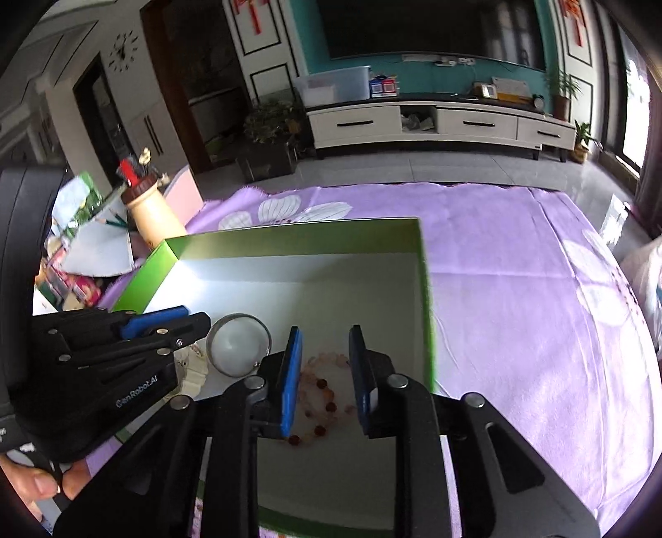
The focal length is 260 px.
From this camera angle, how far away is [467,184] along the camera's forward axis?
342 millimetres

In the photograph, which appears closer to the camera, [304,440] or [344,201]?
[304,440]

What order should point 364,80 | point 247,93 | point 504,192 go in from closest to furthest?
point 504,192 → point 364,80 → point 247,93

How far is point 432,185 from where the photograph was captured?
35.7cm

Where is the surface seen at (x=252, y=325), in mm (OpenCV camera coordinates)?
(-72, 54, 234)

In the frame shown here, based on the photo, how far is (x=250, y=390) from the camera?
0.07 metres

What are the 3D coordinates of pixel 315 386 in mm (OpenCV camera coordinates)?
(-9, 88, 177)

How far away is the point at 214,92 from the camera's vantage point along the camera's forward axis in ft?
7.96

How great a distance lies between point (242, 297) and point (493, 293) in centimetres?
25.5

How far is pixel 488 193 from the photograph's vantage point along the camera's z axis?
319 millimetres

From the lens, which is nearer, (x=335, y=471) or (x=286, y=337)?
(x=335, y=471)

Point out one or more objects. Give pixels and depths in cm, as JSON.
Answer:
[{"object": "purple flowered cloth", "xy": [517, 265], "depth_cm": 21.6}]

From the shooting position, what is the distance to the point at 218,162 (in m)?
2.37

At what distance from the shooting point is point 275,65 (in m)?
1.44

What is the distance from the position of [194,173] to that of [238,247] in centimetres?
264.7

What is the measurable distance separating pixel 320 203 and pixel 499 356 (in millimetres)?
309

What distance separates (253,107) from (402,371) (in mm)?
2184

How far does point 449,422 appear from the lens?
6.5cm
